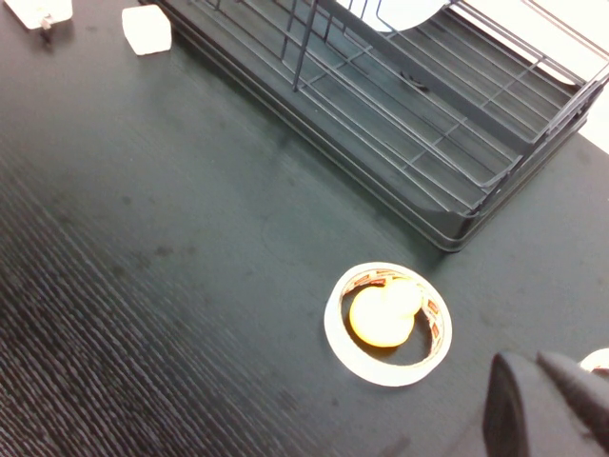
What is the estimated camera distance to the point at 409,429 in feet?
1.28

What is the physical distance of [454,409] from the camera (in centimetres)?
40.7

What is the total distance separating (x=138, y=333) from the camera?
1.280 ft

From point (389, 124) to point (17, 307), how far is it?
35.2 centimetres

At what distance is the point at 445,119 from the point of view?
0.57 m

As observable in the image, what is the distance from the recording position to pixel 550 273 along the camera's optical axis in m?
0.50

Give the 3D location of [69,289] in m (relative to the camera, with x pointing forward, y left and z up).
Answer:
(0.398, 0.159, -0.034)

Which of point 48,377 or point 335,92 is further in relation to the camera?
point 335,92

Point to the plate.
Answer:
(401, 10)

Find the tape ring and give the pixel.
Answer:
[360, 365]

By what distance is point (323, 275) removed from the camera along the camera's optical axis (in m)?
0.45

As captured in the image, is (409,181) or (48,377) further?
(409,181)

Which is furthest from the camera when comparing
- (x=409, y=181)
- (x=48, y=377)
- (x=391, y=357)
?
(x=409, y=181)

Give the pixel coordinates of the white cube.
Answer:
(147, 29)

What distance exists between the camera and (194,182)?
472mm

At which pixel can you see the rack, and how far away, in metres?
(408,125), 0.556 metres

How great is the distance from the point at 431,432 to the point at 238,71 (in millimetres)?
361

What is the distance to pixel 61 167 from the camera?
0.45m

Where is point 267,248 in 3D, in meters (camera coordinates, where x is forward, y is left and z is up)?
(0.450, 0.027, -0.006)

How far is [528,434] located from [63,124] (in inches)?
18.51

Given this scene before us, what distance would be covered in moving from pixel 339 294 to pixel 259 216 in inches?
3.81
